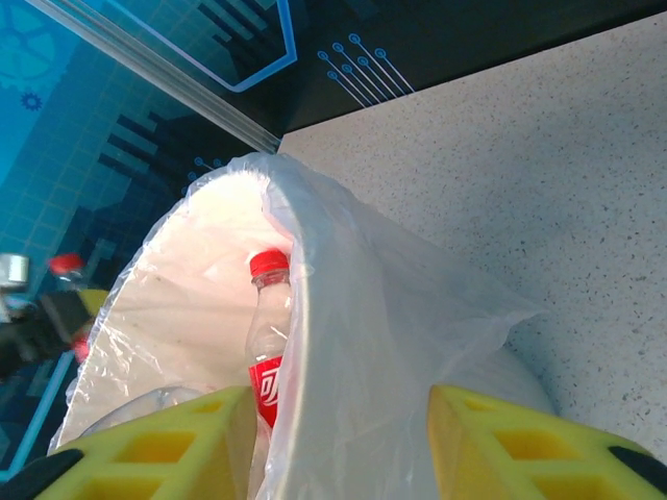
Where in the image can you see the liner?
(396,333)

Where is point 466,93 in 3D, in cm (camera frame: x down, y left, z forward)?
(-22.2, -18.1, 55.8)

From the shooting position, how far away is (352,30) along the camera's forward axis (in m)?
0.572

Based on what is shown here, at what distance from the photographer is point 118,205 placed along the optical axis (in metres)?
0.781

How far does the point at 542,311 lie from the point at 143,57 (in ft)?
2.673

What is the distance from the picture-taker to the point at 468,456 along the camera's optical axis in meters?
0.067

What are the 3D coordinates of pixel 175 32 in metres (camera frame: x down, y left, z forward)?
(-0.388, 0.279, 0.708)

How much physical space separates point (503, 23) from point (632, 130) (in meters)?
0.203

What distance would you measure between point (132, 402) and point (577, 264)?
398 mm

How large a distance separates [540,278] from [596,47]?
27.0 cm

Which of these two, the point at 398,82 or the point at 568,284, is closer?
the point at 568,284

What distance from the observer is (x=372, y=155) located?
656 mm

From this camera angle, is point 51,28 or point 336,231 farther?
point 51,28

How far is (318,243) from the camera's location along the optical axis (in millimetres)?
149

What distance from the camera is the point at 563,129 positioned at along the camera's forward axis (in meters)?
0.433

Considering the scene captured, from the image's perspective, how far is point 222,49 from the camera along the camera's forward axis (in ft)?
2.332

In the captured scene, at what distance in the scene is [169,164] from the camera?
0.839 m

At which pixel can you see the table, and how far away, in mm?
[542,156], 439 mm

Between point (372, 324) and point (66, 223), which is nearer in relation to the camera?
point (372, 324)
